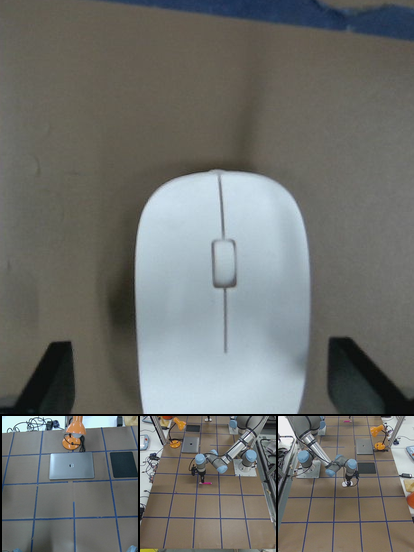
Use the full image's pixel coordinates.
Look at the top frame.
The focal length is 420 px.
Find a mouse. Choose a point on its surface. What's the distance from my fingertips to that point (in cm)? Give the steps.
Where the fingertips would meet: pixel (197, 348), depth ~ 16.0 cm
Mouse: pixel (221, 297), depth ~ 13.5 cm
Ahead = object depth - fingertip depth = 13.5 - 16.0 = -2.5 cm
Right of the fingertips ~ 0.6 cm
Down from the fingertips ~ -2.5 cm
Distance = sqrt(ahead**2 + right**2 + down**2) = sqrt((-2.5)**2 + 0.6**2 + (-2.5)**2) = 3.6 cm
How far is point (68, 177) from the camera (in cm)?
14.6
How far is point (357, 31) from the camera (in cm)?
13.5
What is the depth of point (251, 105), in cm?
14.1
